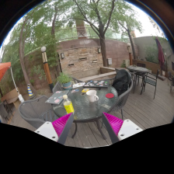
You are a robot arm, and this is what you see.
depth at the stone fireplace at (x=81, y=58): 3.67 meters.
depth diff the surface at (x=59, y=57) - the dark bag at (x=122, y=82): 2.27 meters.
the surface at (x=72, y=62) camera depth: 3.58 meters.
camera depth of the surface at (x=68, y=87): 0.97 meters.
